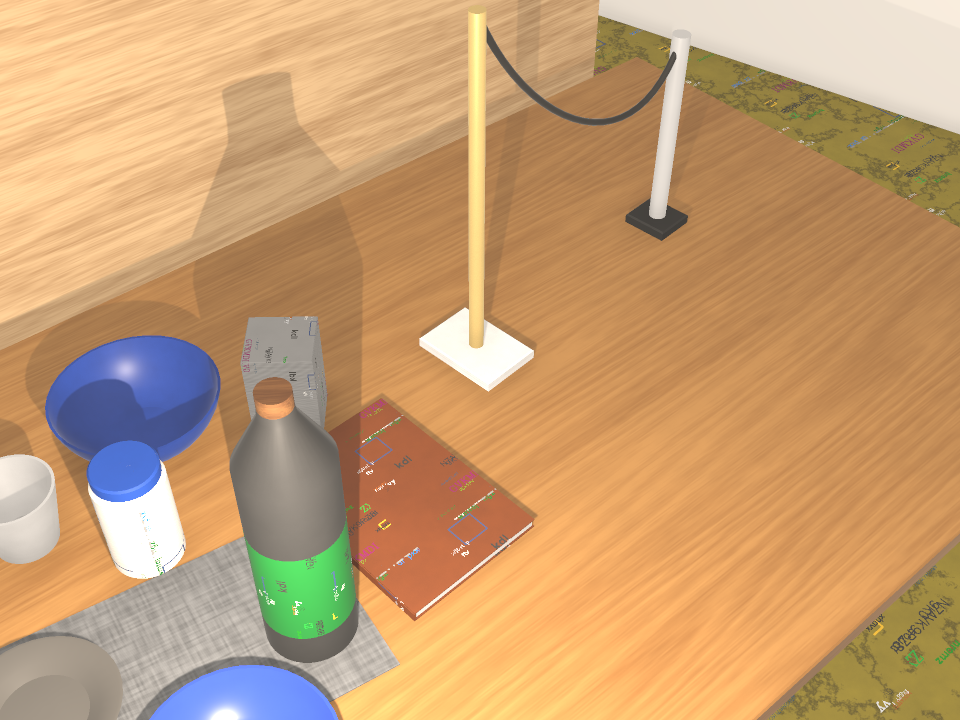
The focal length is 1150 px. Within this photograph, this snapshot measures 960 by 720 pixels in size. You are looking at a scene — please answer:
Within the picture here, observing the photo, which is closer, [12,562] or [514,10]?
[12,562]

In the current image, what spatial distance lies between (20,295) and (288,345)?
0.477 m

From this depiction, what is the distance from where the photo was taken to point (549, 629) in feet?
3.558

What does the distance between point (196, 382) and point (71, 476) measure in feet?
0.543

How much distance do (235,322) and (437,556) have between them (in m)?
0.440

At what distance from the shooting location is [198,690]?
0.995 meters

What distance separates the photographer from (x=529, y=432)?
4.158 feet

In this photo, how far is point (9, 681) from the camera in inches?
40.59

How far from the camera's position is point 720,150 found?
1673mm

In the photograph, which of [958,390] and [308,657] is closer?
[308,657]

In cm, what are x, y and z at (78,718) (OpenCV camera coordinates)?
(-35.4, 31.6, 101.0)

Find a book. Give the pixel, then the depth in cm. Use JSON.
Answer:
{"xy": [417, 510], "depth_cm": 117.2}

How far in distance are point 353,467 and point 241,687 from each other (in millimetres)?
280

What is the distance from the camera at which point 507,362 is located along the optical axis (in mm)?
1326

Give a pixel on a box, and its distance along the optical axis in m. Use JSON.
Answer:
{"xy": [286, 359], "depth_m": 1.175}

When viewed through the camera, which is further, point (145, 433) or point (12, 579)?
point (145, 433)

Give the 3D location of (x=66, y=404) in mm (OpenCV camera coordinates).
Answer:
(-447, 48, 1241)

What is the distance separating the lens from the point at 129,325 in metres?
1.392

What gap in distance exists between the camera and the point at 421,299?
4.689 feet
